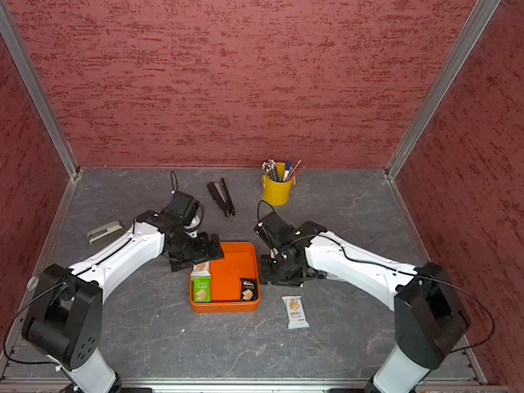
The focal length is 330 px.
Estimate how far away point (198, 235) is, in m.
0.810
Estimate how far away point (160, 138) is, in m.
1.165
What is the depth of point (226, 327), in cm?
87.2
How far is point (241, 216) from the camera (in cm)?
110.3
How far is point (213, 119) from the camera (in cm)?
110.5
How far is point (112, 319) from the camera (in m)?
0.884
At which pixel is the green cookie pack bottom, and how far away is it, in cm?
(202, 285), 91.2 cm
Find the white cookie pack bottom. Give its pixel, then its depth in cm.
(297, 318), 87.6 cm
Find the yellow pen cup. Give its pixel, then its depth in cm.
(276, 193), 111.3 cm
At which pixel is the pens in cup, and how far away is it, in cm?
(284, 170), 109.6 cm
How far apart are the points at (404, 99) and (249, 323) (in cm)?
82.9
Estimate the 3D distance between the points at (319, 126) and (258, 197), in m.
0.315
